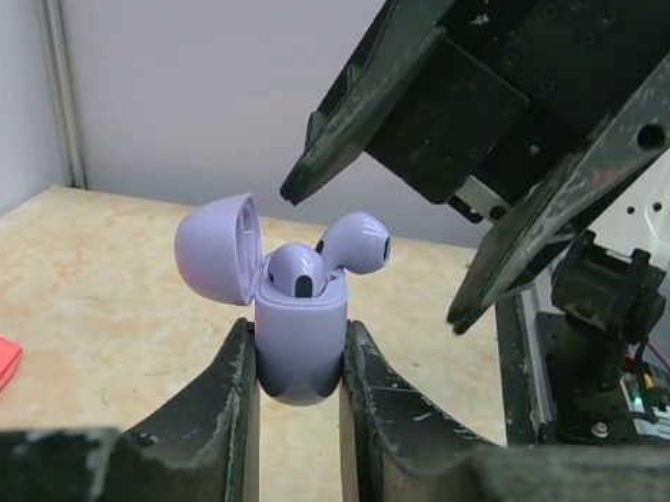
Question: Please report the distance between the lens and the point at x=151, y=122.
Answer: ~881 mm

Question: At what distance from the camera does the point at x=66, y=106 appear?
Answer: ~879 mm

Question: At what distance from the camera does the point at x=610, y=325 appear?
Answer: ~494 mm

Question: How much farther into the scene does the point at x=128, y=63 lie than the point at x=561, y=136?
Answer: ~642 mm

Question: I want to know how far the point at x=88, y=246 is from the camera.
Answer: ~736 mm

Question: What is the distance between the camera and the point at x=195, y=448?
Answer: ~71 mm

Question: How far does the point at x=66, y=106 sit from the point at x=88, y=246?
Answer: ~287 mm

